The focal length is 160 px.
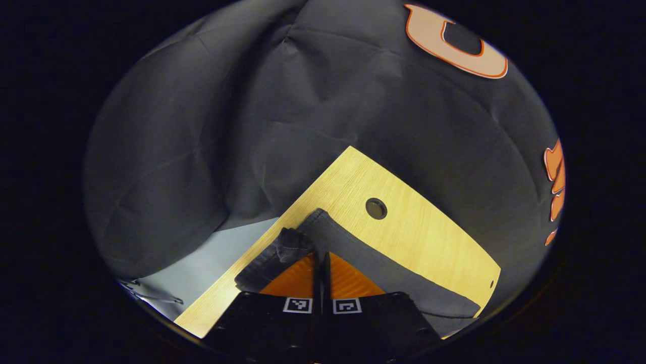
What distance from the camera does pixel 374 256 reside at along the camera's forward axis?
0.272m

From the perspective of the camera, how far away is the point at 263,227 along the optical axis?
90.9 centimetres

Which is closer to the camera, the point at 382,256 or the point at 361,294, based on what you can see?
the point at 361,294

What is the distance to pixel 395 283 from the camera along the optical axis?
9.38 inches

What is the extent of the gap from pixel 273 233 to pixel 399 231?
27.3cm

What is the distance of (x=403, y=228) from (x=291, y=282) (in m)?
0.331

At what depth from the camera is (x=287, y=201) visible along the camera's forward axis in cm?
75.1

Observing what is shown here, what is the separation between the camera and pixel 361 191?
0.361 metres

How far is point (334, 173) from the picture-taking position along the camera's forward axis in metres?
0.368

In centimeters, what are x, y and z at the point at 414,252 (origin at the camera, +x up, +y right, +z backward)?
(-18.0, 21.8, -30.4)

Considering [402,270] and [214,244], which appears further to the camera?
[214,244]

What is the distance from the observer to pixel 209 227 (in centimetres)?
68.5

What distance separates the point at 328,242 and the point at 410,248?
207mm

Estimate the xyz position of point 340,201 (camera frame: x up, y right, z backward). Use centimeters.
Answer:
(-4.0, 3.9, -32.9)

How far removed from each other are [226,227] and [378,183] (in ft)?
2.890

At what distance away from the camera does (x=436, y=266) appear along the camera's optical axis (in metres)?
0.292

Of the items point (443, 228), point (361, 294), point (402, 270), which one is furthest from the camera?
point (443, 228)

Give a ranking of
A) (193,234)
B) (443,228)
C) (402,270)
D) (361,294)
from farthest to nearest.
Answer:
1. (193,234)
2. (443,228)
3. (402,270)
4. (361,294)

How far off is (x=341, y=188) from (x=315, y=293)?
0.285m

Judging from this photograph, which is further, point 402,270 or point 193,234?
point 193,234

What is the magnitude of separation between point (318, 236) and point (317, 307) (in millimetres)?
206

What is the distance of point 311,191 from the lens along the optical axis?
32.3 centimetres

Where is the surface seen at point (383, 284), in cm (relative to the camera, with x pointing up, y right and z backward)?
(-21.2, 11.6, -23.4)
